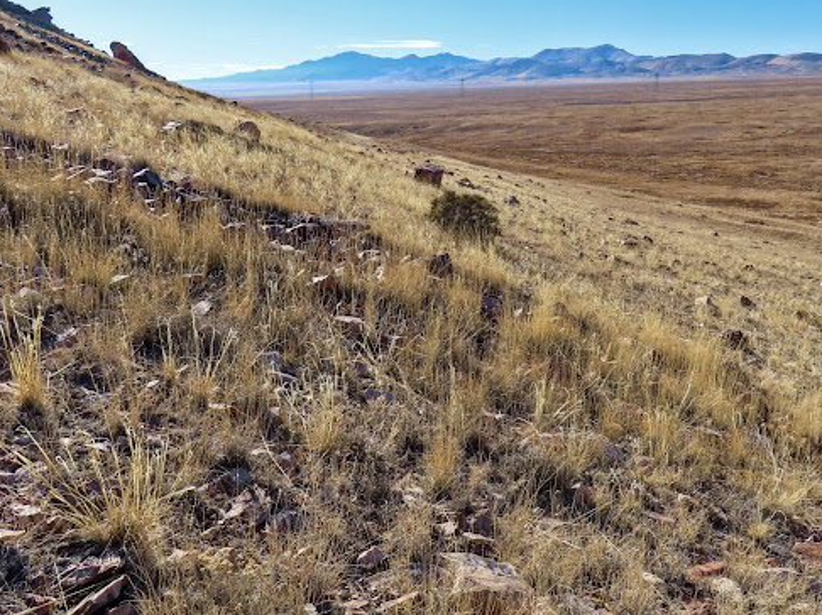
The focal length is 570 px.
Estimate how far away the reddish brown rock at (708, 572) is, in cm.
298.8
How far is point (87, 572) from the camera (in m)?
2.149
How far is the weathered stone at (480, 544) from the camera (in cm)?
281.6
